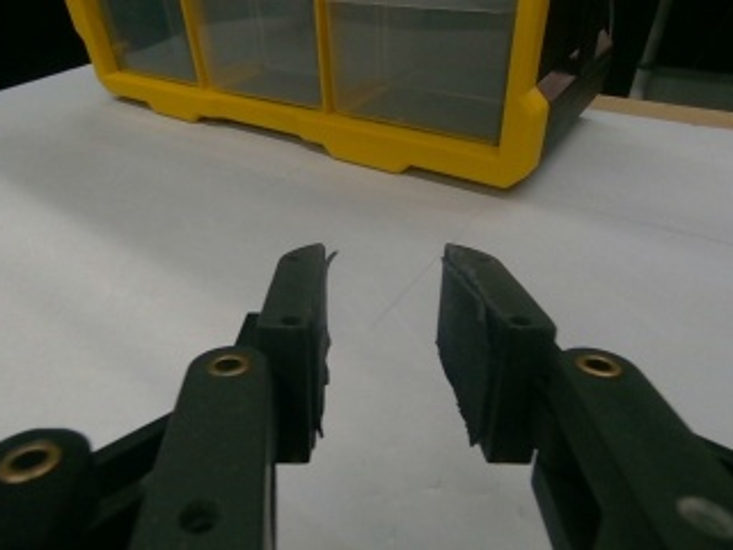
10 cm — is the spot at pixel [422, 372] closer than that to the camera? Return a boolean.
False
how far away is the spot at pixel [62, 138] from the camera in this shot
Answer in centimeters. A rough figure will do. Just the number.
38
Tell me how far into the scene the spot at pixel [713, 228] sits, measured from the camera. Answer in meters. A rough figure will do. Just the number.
0.25
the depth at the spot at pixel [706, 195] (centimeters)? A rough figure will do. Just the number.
27
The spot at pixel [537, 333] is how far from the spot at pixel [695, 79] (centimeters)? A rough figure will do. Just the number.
163
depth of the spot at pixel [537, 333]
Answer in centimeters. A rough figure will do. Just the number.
8
